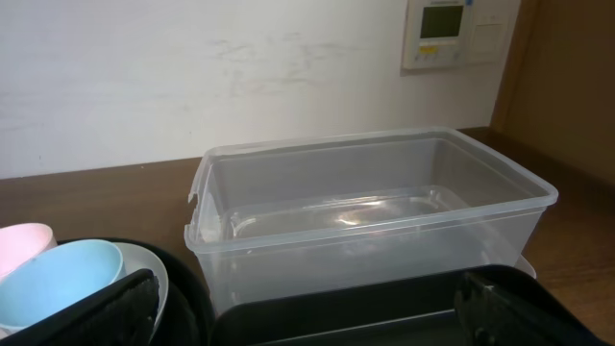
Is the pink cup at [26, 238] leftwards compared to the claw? Yes.
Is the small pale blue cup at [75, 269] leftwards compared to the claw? Yes.
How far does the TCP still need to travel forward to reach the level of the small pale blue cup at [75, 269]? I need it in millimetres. 116
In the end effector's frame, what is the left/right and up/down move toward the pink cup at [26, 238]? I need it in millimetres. left: 239 and down: 90
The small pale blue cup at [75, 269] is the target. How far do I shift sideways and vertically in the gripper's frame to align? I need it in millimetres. left: 181 and down: 99
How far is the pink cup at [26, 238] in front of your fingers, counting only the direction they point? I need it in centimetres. 14.3
